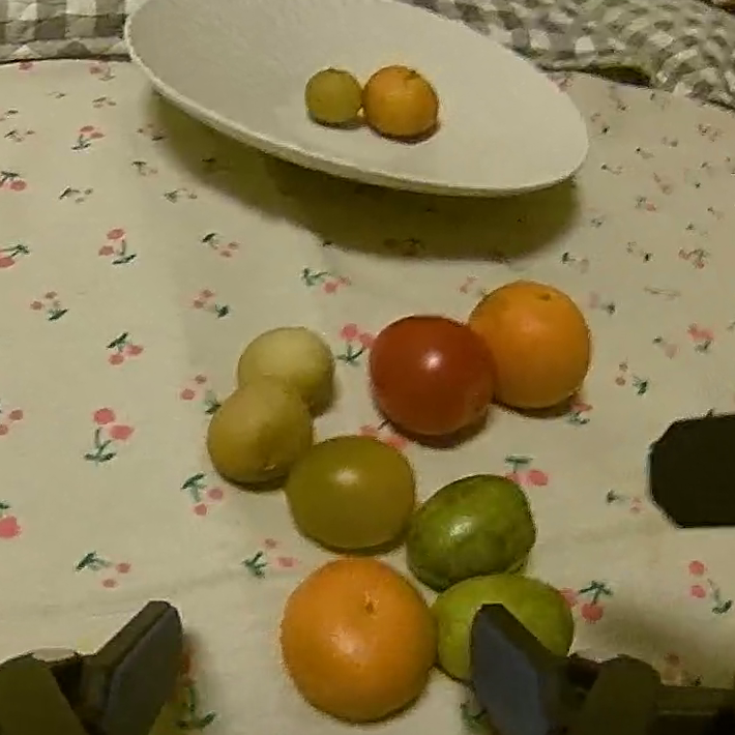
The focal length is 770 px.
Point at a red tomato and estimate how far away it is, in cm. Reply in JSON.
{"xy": [430, 374], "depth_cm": 21.0}
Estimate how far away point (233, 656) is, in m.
0.169
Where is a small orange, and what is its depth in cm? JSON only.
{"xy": [399, 99], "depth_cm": 32.1}
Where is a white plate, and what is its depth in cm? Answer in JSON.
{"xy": [233, 43], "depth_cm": 33.2}
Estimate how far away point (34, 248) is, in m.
0.248
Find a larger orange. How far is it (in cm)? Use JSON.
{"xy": [530, 346], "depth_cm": 22.4}
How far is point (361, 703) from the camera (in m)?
0.154
